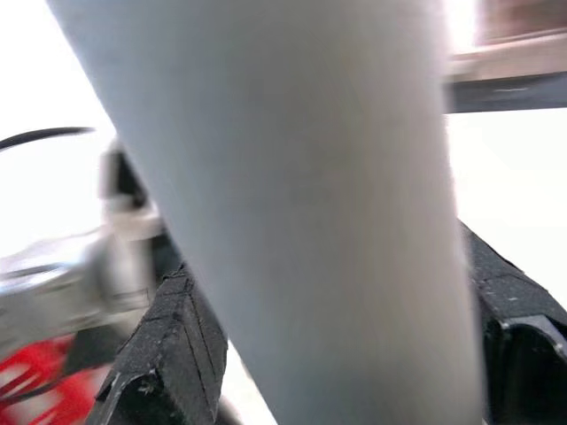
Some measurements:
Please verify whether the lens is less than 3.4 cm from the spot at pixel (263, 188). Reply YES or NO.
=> NO
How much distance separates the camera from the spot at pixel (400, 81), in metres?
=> The distance from the camera to the spot at pixel (400, 81) is 0.04 m.
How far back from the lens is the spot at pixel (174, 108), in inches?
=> The spot at pixel (174, 108) sits 2 in from the camera.
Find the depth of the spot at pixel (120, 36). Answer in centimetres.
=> The depth of the spot at pixel (120, 36) is 4 cm.
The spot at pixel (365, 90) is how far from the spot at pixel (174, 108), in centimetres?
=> Taking depth into account, the spot at pixel (174, 108) and the spot at pixel (365, 90) are 2 cm apart.
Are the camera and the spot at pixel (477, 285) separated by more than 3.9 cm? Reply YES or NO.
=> YES
